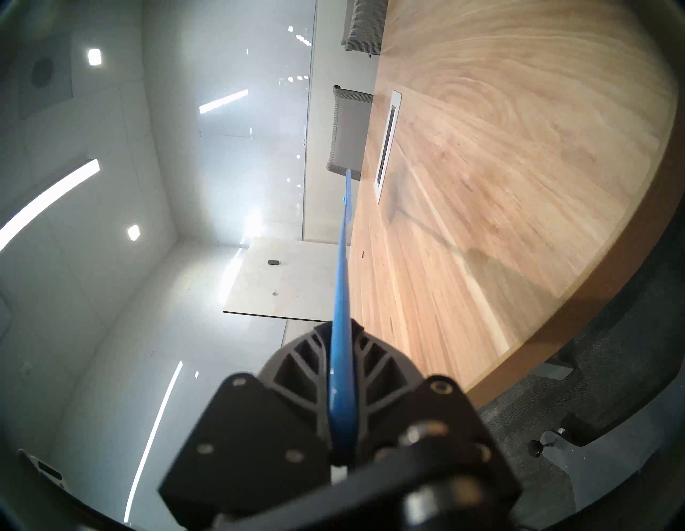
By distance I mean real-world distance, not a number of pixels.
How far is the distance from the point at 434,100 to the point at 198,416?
2.513 meters

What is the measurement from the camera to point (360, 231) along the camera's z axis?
37.95 inches

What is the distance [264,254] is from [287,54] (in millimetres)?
2102

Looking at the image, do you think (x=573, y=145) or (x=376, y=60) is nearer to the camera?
(x=573, y=145)

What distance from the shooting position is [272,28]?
83.13 inches

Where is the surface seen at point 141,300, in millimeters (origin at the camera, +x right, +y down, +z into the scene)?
(-2228, 462, 2684)

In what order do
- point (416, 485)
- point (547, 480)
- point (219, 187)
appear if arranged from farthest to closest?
1. point (219, 187)
2. point (547, 480)
3. point (416, 485)

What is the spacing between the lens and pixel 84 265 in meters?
1.973

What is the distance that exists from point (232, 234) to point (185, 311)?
124.4 centimetres

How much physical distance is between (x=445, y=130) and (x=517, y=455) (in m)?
1.325

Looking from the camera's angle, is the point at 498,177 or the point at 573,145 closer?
the point at 573,145

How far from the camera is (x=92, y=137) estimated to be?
183.0 centimetres

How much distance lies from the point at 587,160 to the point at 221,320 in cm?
295.6

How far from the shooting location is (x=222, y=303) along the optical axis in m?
2.797

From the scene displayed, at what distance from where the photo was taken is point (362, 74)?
7.695 ft

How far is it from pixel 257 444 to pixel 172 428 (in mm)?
2531

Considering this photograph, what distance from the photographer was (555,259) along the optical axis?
11.7cm

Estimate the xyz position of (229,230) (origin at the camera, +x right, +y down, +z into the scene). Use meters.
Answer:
(-1.480, -0.395, 3.463)

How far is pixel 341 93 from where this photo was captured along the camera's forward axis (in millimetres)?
1134

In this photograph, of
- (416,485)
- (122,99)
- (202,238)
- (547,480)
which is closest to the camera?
(416,485)

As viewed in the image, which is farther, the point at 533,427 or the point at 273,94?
the point at 273,94

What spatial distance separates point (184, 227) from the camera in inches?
135.40

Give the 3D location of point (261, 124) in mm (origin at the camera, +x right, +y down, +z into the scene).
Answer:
(-827, -1438, 2656)
